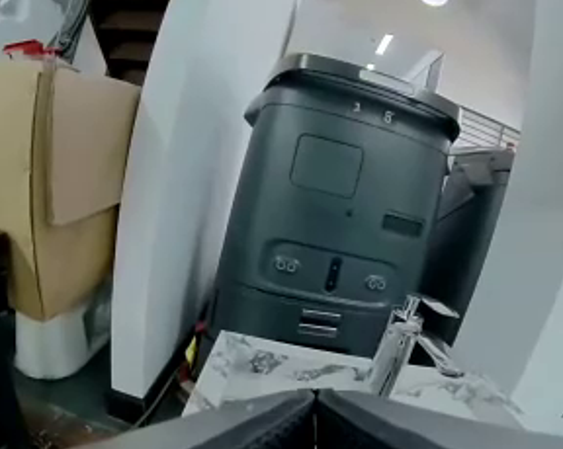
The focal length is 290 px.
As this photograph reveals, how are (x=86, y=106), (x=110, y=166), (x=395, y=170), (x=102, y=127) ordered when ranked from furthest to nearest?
(x=395, y=170)
(x=110, y=166)
(x=102, y=127)
(x=86, y=106)

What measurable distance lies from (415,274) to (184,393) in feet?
2.405

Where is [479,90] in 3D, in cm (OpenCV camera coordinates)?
(331.1, -235.7, 419.0)

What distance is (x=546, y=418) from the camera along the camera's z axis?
0.402 m

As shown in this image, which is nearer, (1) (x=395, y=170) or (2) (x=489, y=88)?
(1) (x=395, y=170)

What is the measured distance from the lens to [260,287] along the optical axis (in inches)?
27.89

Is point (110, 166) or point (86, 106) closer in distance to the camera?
point (86, 106)

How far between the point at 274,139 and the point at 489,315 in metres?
0.639

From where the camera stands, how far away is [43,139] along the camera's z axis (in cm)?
39.3

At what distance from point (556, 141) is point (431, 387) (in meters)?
0.536

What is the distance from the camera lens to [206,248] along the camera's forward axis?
1.076 m

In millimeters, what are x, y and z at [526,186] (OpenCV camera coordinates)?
(524, -92, 514)

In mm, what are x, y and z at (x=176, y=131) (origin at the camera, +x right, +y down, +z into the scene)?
(-229, -204, 625)

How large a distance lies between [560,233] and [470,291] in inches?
19.24

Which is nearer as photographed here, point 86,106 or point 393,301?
point 86,106

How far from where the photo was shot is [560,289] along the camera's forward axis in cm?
37.1

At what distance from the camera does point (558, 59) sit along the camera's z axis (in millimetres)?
445

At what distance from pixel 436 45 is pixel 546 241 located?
5.233 meters

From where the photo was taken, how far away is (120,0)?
169.9 centimetres

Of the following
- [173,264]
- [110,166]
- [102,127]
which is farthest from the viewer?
[173,264]

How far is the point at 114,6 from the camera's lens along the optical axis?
1768 mm

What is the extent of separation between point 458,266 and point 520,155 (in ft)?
1.547

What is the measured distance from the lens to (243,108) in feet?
3.721
